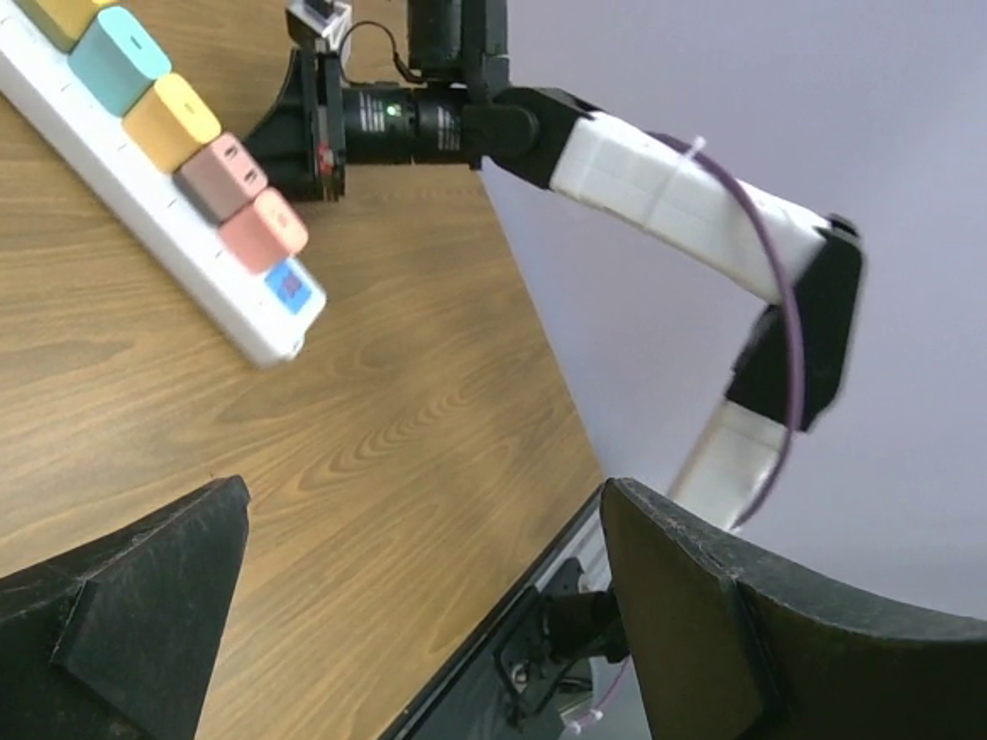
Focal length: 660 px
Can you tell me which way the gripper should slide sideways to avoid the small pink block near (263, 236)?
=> right
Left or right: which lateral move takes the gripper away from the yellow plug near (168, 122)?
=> right
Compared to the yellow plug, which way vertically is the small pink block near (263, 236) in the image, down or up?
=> down
